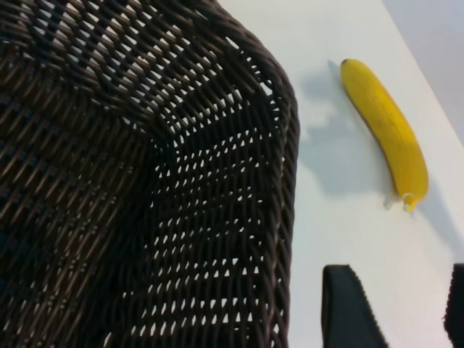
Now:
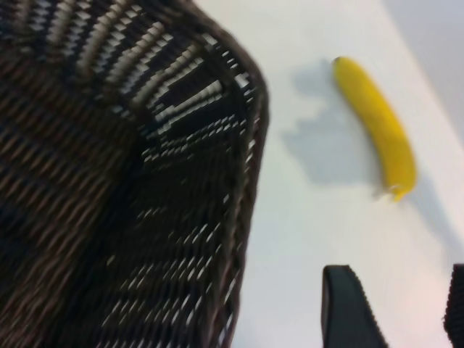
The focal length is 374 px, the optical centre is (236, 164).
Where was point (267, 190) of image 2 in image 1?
hidden
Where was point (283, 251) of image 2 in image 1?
[299, 267]
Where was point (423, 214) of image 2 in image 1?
[431, 221]
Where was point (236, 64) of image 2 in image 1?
[259, 71]
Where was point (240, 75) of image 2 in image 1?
[264, 82]
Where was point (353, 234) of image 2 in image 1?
[367, 246]
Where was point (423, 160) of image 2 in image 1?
[429, 166]
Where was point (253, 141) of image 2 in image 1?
[284, 155]
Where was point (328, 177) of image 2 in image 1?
[340, 186]
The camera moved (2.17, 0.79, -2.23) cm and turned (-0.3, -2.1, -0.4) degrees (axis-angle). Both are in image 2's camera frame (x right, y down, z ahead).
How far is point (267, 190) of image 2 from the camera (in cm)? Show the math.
In image 1: hidden, so can't triangulate
Estimated depth ≈ 34.6 cm
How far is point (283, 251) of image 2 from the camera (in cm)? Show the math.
In image 1: (299, 267)
Lens distortion: small
With the camera's turn undone = (299, 267) rotated by (0.3, 2.1, 0.4) degrees = (312, 266)
Disparity in x = 312 - 283 = 29 px
Pixels from centre = 312 - 236 = 76 px
Depth = (focal length * move right - pixels from centre * move ahead) / disparity = (374 * 2.17 - 76 * (-2.23)) / 29 = (811.58 - (-169.48)) / 29 = 981.06 / 29 = 33.8 cm
